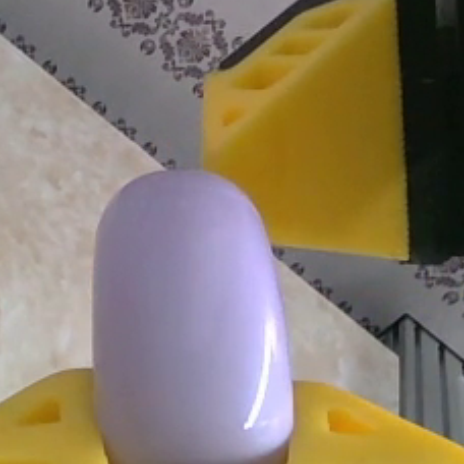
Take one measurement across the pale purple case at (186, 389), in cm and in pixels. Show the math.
Actual size ≈ 1.9 cm
Edges: (94, 394), (291, 384)
Size in pixels = sqrt((291 - 94)^2 + (394 - 384)^2) = 197 px
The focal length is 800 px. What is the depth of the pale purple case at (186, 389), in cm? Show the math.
Distance from the camera = focal length * actual size / size in pixels = 800 * 1.9 / 197 = 7.7 cm
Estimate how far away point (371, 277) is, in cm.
73.6
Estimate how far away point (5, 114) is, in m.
0.583
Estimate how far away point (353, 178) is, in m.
0.157
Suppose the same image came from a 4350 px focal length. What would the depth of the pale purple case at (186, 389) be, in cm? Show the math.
Distance from the camera = focal length * actual size / size in pixels = 4350 * 1.9 / 197 = 42.0 cm
